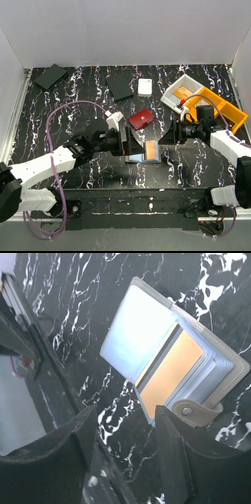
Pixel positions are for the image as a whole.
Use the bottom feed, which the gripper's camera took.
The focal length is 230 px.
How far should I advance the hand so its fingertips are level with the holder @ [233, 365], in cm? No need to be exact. about 5 centimetres
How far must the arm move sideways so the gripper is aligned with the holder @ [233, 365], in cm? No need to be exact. 10 centimetres to the right
